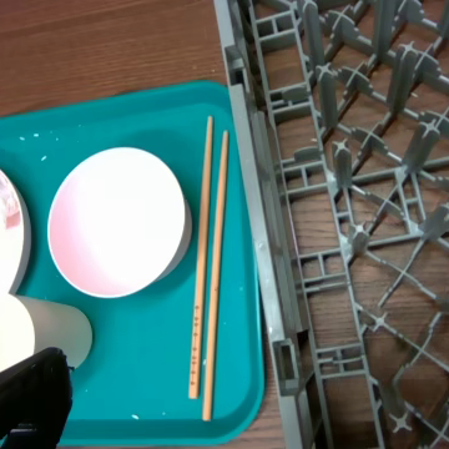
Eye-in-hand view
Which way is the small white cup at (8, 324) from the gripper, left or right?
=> left
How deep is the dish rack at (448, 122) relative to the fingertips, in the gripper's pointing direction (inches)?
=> about 8.9 in
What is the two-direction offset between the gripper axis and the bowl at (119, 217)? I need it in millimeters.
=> left 127 mm / down 74 mm
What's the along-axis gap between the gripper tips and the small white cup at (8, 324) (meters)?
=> about 0.155 m
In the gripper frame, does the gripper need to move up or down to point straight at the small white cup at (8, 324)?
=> down
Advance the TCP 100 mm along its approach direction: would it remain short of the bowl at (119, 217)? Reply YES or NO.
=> YES
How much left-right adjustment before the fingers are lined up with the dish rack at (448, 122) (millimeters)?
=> right 134 mm
